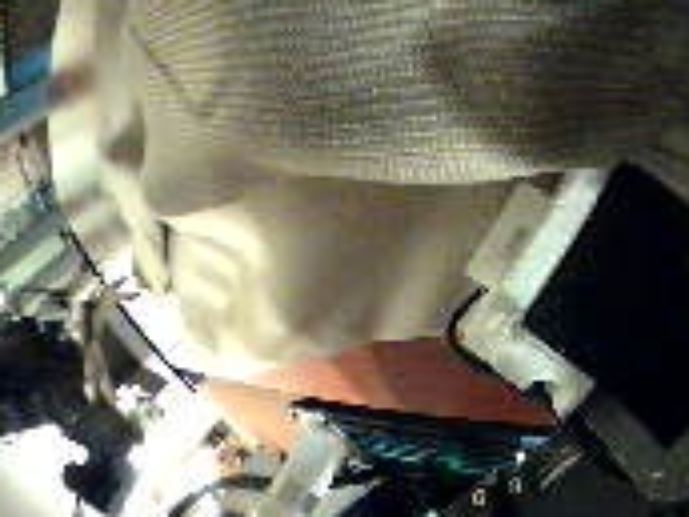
Estimate the true distance between the surface at [318, 426] and the surface at [466, 438]. A rough figure will do. Write numbers in words. Three hundred ten millimetres
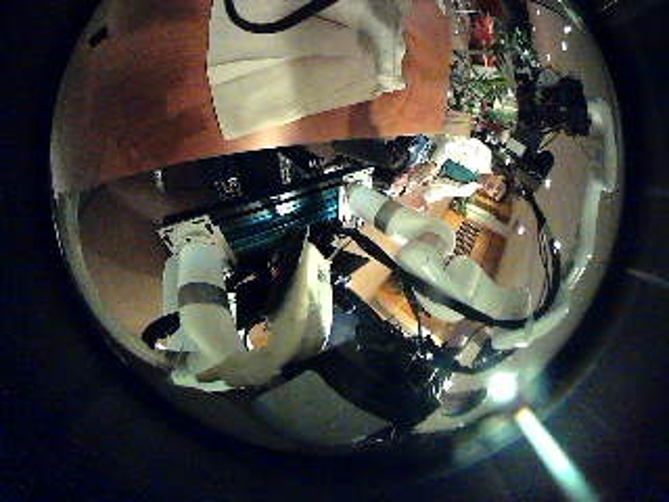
Estimate the true distance between the surface at [400, 304] and the surface at [304, 86]. A rough figure will do. Write numbers in words. Five thousand eleven millimetres
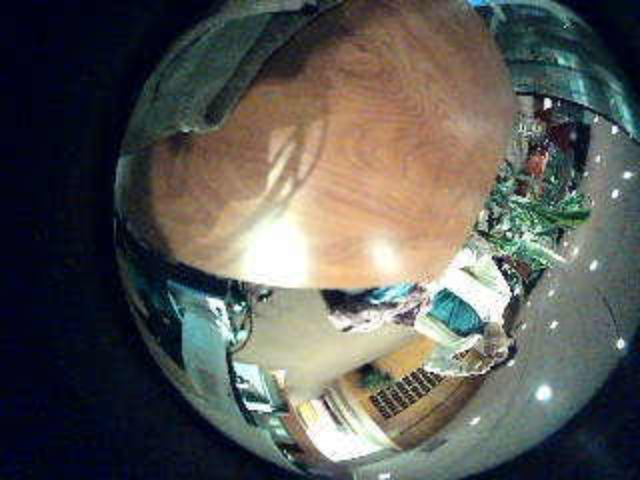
Estimate the true distance between the surface at [473, 103] and the surface at [273, 285]. A rough figure will do. Write numbers in words. Three hundred seventy-nine millimetres
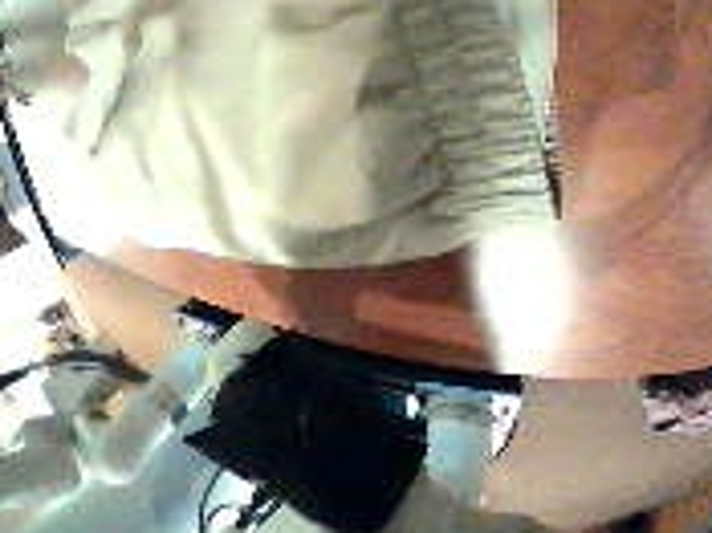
Estimate the true distance between the surface at [494, 278] and the surface at [63, 229]. A rough figure will do. Write numbers in words. Eight hundred seventy millimetres
